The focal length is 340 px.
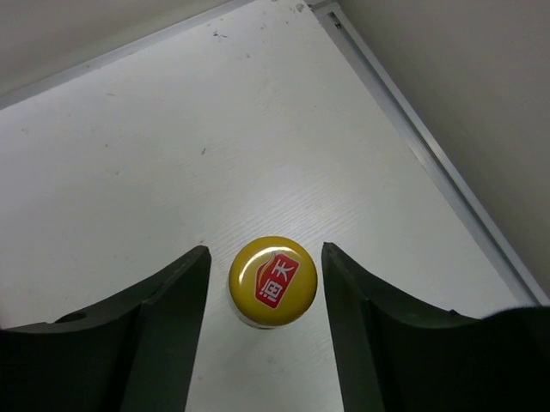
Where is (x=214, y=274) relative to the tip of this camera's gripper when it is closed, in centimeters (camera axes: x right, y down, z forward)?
(-5.2, 4.0, 15.9)

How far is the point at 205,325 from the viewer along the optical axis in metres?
0.297

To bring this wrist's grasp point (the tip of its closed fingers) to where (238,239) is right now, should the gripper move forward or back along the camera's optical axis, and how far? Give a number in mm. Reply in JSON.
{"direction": "forward", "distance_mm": 168}

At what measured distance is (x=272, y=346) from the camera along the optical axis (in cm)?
29.5

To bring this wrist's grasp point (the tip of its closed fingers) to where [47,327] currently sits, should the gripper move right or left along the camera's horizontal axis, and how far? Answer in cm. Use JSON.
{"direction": "left", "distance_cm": 3.7}

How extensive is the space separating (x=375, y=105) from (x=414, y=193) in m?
0.104

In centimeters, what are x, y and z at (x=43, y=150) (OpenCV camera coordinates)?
(-23.0, -5.7, 32.9)

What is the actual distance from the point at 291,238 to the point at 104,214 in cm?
17.8

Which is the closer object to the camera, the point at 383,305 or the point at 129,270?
the point at 383,305

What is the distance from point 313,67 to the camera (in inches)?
14.57

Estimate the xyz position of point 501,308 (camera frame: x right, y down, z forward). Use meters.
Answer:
(0.212, 0.094, 0.315)

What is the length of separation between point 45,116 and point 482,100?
43.0cm

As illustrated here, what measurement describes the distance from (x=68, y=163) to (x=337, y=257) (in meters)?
0.312

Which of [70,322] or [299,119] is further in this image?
[299,119]

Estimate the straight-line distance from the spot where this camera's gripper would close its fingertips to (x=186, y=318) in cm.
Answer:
4.8

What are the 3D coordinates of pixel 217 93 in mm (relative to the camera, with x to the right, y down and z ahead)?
(-62, -121, 355)

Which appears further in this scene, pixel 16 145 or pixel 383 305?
pixel 16 145

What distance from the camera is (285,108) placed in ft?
1.165

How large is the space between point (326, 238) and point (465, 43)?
0.217 metres

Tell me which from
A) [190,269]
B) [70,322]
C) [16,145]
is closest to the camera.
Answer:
[70,322]

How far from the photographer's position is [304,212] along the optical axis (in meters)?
0.328

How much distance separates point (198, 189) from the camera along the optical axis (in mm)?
328

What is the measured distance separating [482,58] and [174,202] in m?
0.308

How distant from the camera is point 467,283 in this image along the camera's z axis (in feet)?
1.042

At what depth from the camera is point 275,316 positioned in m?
0.121

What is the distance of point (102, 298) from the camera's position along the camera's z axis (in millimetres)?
298

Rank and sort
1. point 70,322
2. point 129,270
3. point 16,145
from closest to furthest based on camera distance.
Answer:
point 70,322 → point 129,270 → point 16,145
